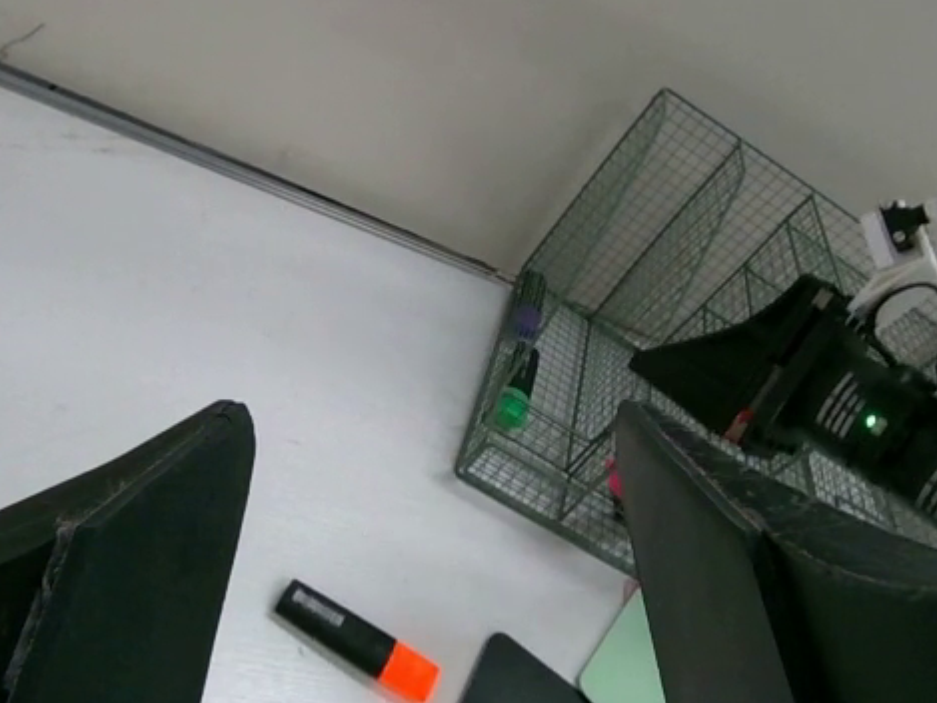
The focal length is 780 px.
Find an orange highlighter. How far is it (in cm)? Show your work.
Location: (308, 610)
Edge pixels: (281, 594), (432, 689)
Size in the image = √((432 - 281)² + (689 - 594)²) = 178 px
Physical size ≈ 10.5 cm
Distance from the camera = focal length · physical size / size in the image = 780 · 10.5 / 178 = 46.0 cm
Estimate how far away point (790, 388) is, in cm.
36.9
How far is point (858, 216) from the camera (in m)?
0.828
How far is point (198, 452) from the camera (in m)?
0.119
